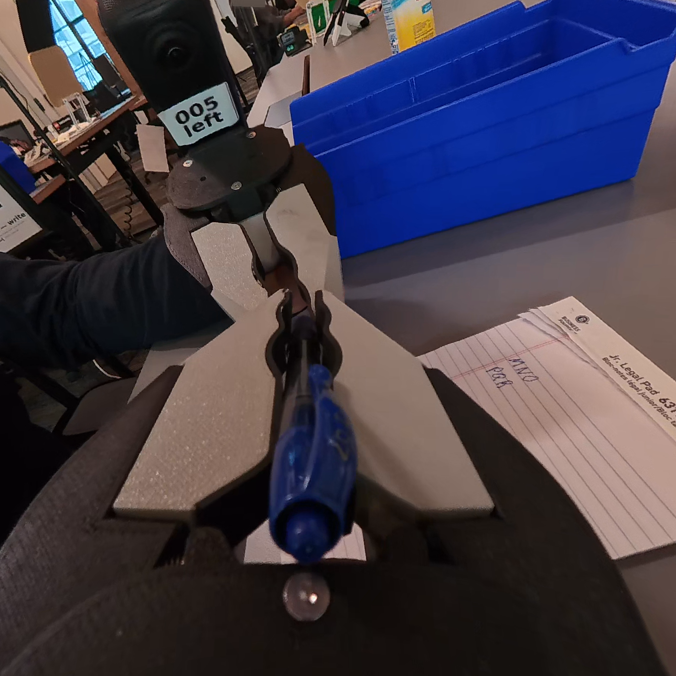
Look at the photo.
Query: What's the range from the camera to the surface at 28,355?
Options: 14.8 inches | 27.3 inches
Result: 14.8 inches
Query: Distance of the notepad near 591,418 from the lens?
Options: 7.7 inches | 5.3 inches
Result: 7.7 inches
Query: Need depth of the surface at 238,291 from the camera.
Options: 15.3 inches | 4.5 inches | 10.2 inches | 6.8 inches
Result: 6.8 inches
